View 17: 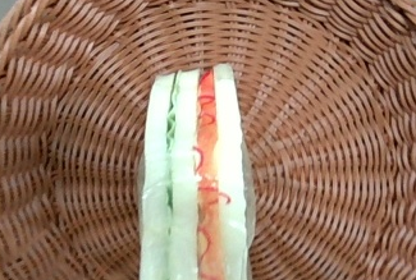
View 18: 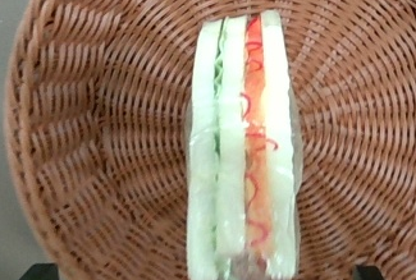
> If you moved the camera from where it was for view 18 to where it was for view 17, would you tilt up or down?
Up
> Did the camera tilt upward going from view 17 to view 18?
No
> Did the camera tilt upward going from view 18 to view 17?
Yes
